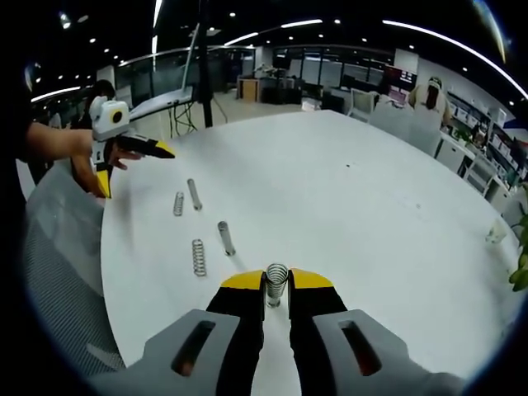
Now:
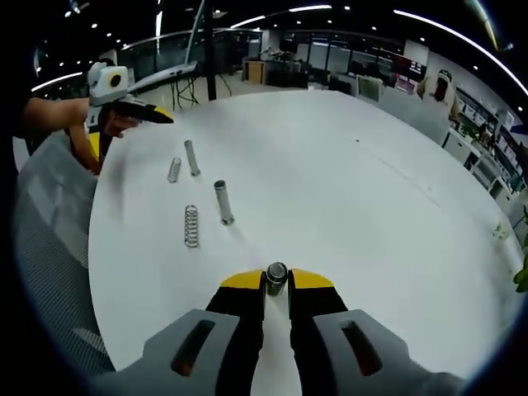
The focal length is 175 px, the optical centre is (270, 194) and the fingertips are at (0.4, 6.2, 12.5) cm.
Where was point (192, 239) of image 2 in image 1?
[200, 269]
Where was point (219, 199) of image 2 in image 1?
[222, 235]
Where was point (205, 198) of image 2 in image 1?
[208, 230]
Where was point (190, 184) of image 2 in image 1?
[194, 217]
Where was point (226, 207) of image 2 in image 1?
[228, 241]
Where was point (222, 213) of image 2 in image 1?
[225, 246]
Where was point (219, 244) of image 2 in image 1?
[224, 272]
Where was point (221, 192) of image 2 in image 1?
[224, 232]
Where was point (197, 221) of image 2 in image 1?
[203, 253]
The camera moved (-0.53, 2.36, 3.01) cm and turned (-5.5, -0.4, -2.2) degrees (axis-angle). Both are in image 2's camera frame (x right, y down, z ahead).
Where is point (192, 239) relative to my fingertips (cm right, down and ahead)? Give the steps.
Same point in image 1: (200, 269)
Lens distortion: too large to triangulate
Depth ≈ 18.0 cm
Right of the camera ≈ -8.9 cm
Down from the camera ≈ 5.1 cm
Offset = (right, down, depth) − fingertips = (-8.9, 5.1, 18.0) − (0.4, 6.2, 12.5) = (-9.3, -1.1, 5.5) cm
Between the fingers? no
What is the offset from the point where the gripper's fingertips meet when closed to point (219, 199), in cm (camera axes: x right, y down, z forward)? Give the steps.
Same point in image 1: (222, 235)
Lens distortion: too large to triangulate
Depth ≈ 17.0 cm
Right of the camera ≈ -5.1 cm
Down from the camera ≈ 0.4 cm
Offset = (right, down, depth) − fingertips = (-5.1, 0.4, 17.0) − (0.4, 6.2, 12.5) = (-5.5, -5.8, 4.5) cm
Between the fingers? no
